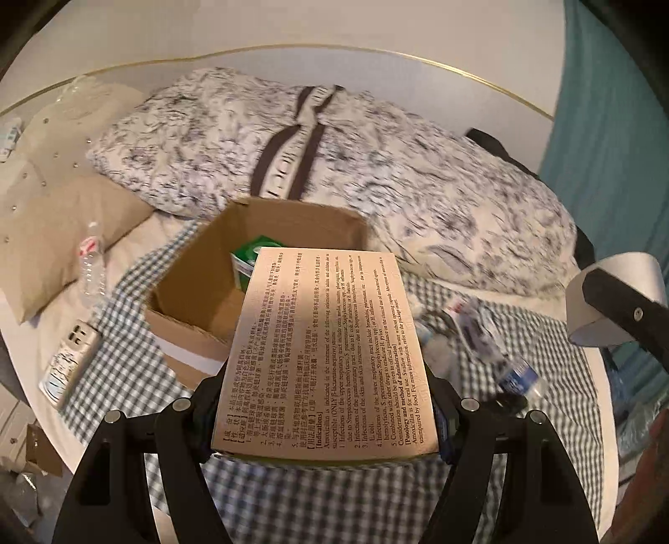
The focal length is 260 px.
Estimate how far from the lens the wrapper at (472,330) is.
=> 15.5 inches.
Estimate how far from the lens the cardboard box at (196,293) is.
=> 12.5 inches.
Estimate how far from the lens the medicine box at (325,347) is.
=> 3.6 inches.
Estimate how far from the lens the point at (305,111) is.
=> 25.2 inches.
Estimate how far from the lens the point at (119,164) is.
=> 18.6 inches.
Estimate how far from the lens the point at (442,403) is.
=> 2.9 inches.
